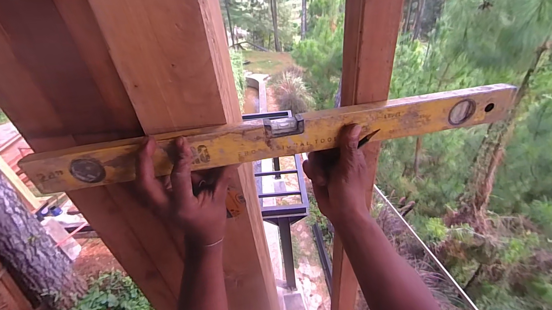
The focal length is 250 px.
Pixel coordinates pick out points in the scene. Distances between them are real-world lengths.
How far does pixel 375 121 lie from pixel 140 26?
0.28 metres

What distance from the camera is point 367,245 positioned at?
0.34 metres

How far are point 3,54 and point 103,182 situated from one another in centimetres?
17.0

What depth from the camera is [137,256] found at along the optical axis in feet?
1.59

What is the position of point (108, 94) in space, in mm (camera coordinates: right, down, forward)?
(-200, -73, 294)

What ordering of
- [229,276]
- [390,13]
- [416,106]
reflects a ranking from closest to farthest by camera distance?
[390,13] < [416,106] < [229,276]

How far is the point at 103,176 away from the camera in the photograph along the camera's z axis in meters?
0.30

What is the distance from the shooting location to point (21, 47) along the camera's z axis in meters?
0.27

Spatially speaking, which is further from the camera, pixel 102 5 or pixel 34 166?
pixel 34 166

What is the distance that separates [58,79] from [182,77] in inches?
5.81

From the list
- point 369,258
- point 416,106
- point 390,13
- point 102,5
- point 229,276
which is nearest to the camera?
point 102,5

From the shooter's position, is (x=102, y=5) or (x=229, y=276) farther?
(x=229, y=276)

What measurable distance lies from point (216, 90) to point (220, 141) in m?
0.06

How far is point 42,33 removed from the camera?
26.0 cm

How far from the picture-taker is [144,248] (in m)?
0.47

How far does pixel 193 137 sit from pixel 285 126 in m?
0.11

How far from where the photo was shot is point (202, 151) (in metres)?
0.30

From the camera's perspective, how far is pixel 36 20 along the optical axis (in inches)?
10.00

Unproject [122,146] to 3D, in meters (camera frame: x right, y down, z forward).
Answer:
(-0.178, -0.009, 0.285)

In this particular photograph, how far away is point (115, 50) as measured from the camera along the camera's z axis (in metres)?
0.26

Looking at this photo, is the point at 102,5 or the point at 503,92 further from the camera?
the point at 503,92

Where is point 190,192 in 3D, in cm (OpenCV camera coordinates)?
(-10.0, 4.4, 28.8)

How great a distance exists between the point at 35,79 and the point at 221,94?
212 millimetres
